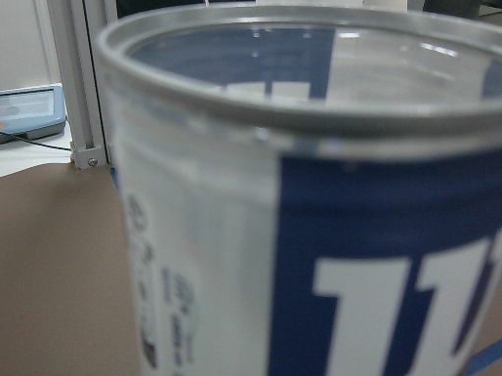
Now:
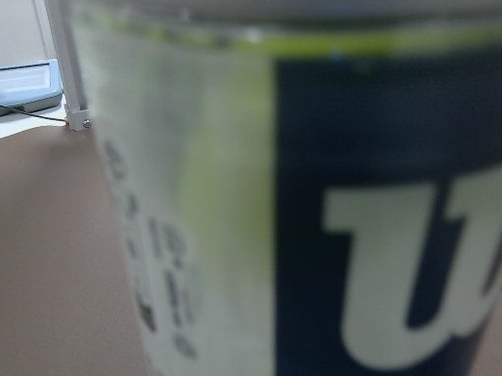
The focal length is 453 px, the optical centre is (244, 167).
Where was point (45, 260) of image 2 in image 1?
[50, 310]
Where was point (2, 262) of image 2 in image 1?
[7, 311]
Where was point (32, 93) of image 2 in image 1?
[36, 120]
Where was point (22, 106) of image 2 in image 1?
[26, 134]
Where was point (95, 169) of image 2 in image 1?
[100, 211]
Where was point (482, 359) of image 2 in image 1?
out of view
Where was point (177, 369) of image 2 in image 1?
out of view
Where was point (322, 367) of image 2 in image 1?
out of view
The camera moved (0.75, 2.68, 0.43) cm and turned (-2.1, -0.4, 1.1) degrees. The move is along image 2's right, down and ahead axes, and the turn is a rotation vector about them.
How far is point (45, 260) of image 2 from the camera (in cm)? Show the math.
Same point in image 1: (50, 310)
Lens distortion: small
Corrected for the turn = (50, 310) rotated by (2.1, 0.4, -1.1) degrees = (58, 295)
Shift in y = 295 - 260 = 35 px
Pixels from centre = 295 - 167 = 128 px
Depth = (focal length * move down - pixels from centre * move ahead) / shift = (453 * 2.68 - 128 * 0.43) / 35 = (1214.04 - 55.04) / 35 = 1159 / 35 = 33.1 cm
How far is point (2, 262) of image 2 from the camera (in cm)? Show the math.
Same point in image 1: (7, 311)
Lens distortion: small
Corrected for the turn = (7, 311) rotated by (2.1, 0.4, -1.1) degrees = (16, 297)
Shift in y = 297 - 262 = 35 px
Pixels from centre = 297 - 167 = 130 px
Depth = (focal length * move down - pixels from centre * move ahead) / shift = (453 * 2.68 - 130 * 0.43) / 35 = (1214.04 - 55.9) / 35 = 1158.14 / 35 = 33.1 cm
